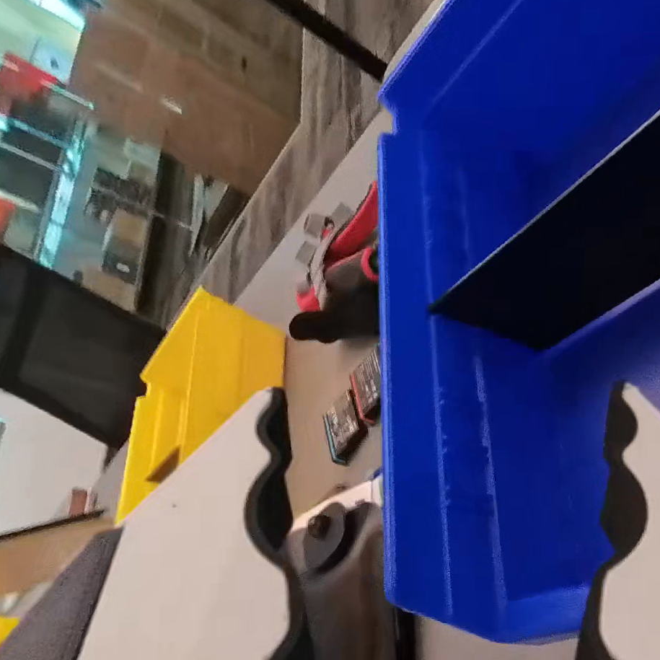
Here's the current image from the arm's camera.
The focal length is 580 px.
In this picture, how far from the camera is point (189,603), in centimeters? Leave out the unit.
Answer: 7.6
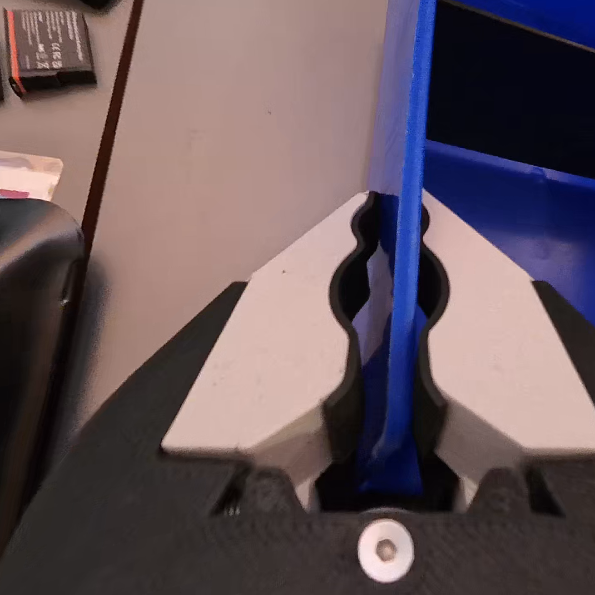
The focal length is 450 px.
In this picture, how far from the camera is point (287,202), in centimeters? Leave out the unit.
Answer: 24.1
